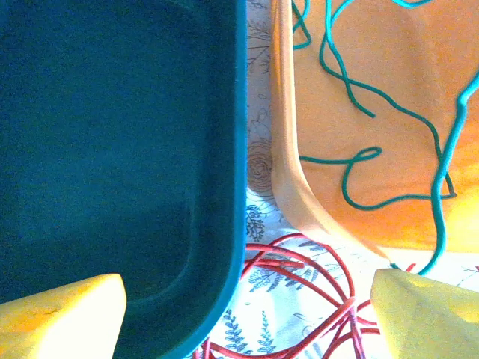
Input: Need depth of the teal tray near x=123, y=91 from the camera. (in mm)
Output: Approx. 187 millimeters
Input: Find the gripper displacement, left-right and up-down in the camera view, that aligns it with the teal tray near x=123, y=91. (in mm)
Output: 78 millimeters to the left / 42 millimeters up
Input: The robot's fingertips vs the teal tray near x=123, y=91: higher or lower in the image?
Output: Lower
